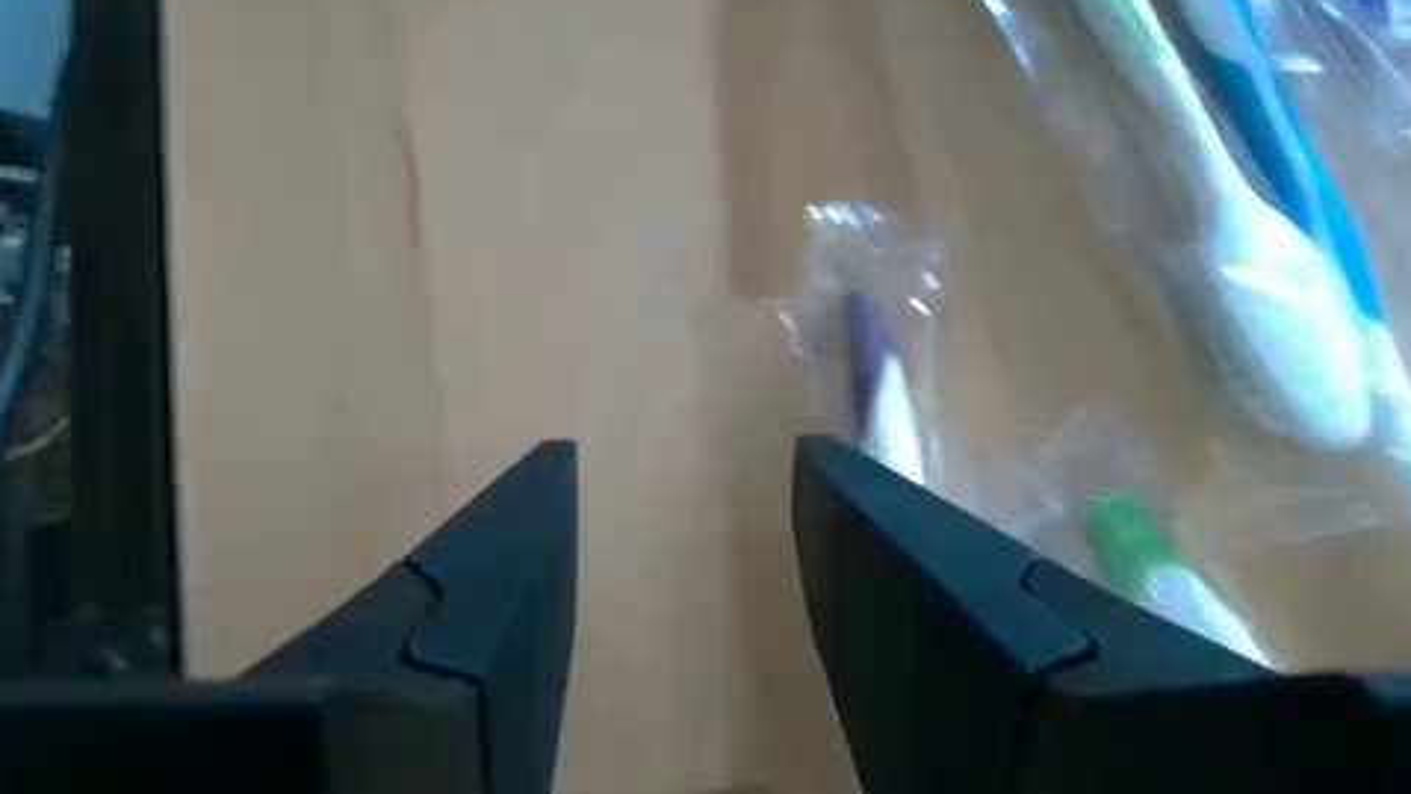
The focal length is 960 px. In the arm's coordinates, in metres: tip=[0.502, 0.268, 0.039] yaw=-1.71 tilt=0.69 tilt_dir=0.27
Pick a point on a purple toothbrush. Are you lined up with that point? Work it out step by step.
Purple toothbrush: pixel (857, 352)
Going straight down, the gripper lands at: (751, 487)
Offset right in the image ≈ 0.016 m
Offset up in the image ≈ 0.019 m
Image right, in the arm's axes = (cos(yaw), sin(yaw)) = (cos(-1.71), sin(-1.71)) = (-0.139, -0.990)
Image up, in the arm's axes = (-sin(yaw), cos(yaw)) = (0.990, -0.139)
Move = offset right · image right + offset up · image up = 0.016 · (-0.139, -0.990) + 0.019 · (0.990, -0.139) = (0.017, -0.018) m
New position = tip + move = (0.502, 0.268) + (0.017, -0.018) = (0.519, 0.250) m
Distance to move = √(0.017² + (-0.018)²) = 0.025 m
Lined up (within 0.02 m)? 0.025 ≥ 0.02, so no
